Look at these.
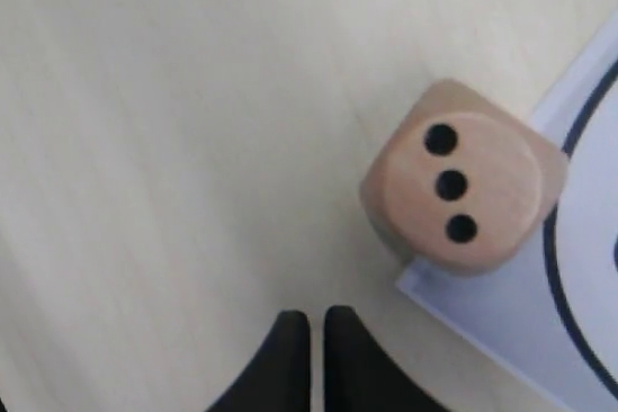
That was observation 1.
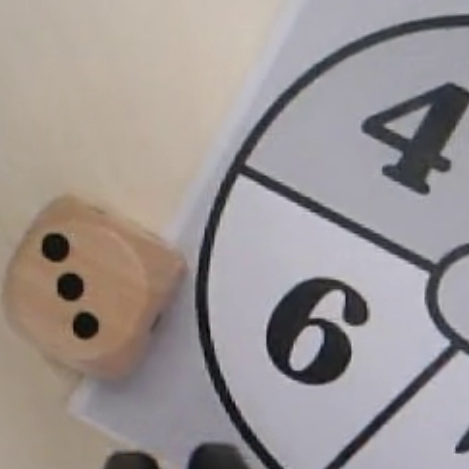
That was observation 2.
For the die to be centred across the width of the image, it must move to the right.
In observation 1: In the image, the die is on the right.
